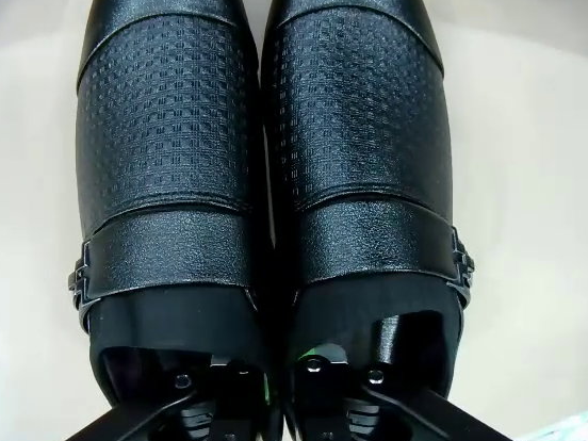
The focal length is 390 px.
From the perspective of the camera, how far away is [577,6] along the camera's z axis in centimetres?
18.4

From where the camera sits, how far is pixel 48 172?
180mm

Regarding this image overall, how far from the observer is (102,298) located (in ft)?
0.340

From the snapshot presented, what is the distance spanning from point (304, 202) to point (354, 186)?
17mm

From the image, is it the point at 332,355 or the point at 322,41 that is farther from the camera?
the point at 322,41

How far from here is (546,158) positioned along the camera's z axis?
0.208 metres

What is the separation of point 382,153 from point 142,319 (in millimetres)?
90

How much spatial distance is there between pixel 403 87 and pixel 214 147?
0.232ft

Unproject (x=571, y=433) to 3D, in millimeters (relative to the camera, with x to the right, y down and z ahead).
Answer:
(479, 364, 465)

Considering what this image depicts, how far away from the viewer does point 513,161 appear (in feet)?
0.676

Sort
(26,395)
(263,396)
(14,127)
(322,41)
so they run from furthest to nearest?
(26,395)
(14,127)
(322,41)
(263,396)

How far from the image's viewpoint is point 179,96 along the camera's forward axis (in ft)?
0.398

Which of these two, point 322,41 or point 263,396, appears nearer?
point 263,396

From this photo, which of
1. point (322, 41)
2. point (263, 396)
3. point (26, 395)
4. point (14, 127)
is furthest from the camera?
point (26, 395)

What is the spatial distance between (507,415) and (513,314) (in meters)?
0.108

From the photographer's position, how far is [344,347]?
0.349 feet

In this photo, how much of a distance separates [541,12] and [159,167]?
240 millimetres

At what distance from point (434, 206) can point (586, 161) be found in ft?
0.600

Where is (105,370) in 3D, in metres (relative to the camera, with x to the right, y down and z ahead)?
(-0.058, 0.047, 0.105)

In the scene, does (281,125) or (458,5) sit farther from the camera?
(458,5)

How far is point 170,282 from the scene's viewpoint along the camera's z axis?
0.103 m

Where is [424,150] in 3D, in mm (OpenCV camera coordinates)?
(46, -25, 130)

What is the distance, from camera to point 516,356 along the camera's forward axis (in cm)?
24.6
